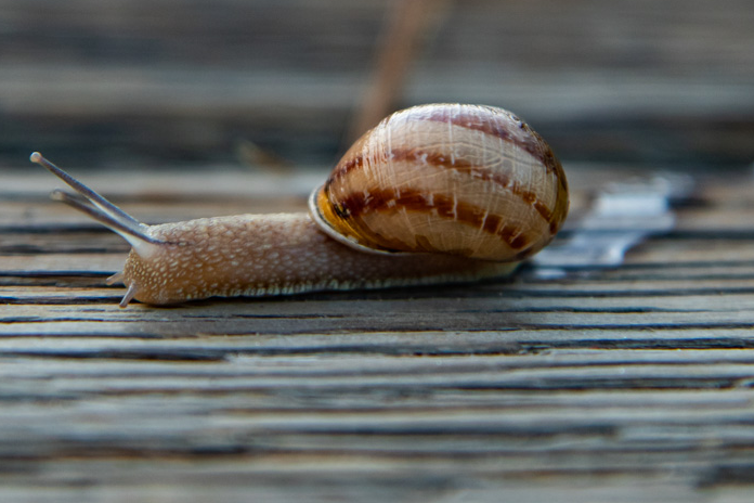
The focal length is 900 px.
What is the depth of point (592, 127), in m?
0.10
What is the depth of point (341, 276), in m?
0.08
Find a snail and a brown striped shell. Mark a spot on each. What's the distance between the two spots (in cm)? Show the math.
Snail: at (364, 217), depth ≈ 8.0 cm
Brown striped shell: at (446, 186), depth ≈ 7.6 cm
Offset across the image ≈ 0.7 cm
Depth offset = 8.0 - 7.6 = 0.4 cm
Straight-line distance = sqrt(offset across the image^2 + depth offset^2) = sqrt(0.7^2 + 0.4^2) = 0.8 cm
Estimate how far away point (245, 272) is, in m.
0.08
